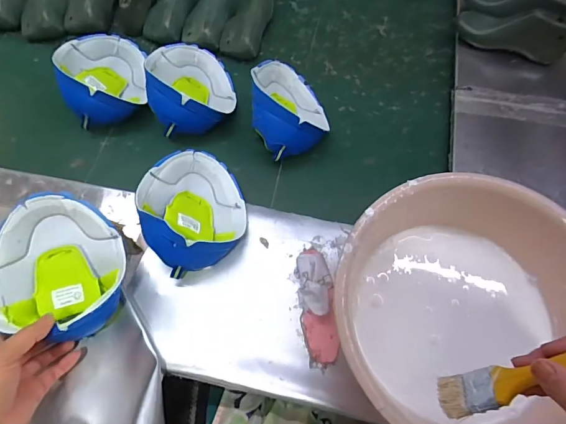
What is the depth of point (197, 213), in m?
0.493
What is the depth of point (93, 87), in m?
0.619
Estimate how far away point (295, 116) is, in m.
0.583
